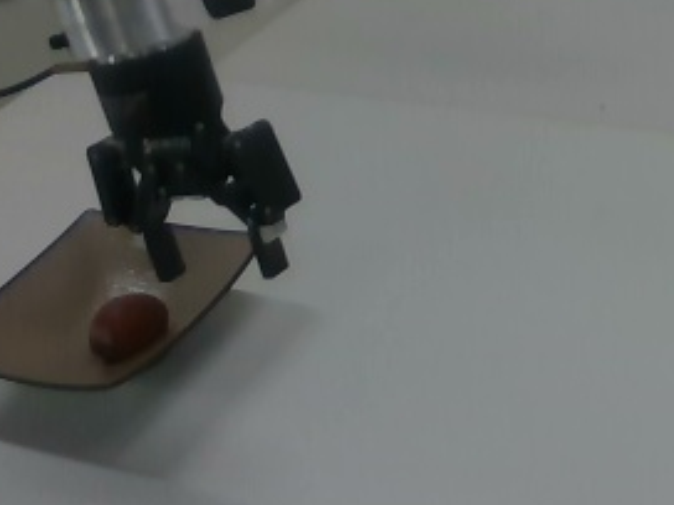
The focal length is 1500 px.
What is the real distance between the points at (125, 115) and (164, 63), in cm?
4.3
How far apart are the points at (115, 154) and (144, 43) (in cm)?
11.9
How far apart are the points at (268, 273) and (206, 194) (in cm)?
6.6
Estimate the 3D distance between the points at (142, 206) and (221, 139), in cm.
8.6
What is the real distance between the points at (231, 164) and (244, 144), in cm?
4.4
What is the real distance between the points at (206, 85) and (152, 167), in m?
0.068
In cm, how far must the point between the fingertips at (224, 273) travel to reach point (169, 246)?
4.8
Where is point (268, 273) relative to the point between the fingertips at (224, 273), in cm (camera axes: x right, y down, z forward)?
3.7, -0.2, -3.5
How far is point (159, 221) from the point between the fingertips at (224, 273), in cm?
6.0
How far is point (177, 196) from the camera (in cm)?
99.6
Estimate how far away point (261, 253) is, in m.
0.983
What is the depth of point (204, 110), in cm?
96.1
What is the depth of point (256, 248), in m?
0.983
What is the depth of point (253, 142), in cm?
95.3
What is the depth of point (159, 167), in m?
0.986
